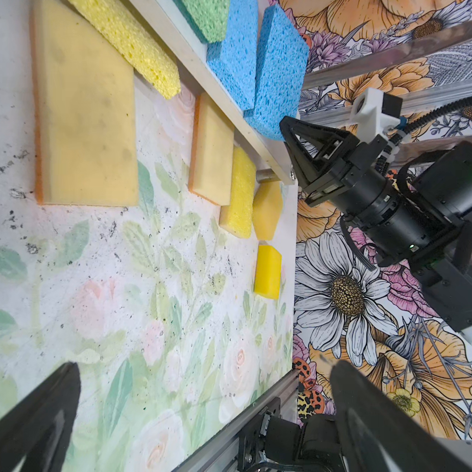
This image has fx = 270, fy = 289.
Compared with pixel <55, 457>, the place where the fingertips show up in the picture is higher.
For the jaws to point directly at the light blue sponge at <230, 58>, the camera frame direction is up.
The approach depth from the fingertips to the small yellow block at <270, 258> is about 0.352 meters.
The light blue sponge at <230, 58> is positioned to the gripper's right.
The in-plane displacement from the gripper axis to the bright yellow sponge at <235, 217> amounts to 0.045 meters to the right and 0.069 meters down.
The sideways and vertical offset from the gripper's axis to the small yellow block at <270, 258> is 0.121 meters to the right and 0.180 meters down.
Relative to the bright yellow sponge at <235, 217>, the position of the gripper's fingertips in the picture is lower.
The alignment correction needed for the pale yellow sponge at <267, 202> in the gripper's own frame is 0.115 meters to the right and 0.089 meters down.
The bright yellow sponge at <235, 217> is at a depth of 0.377 meters.
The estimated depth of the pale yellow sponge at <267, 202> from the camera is 0.480 meters.
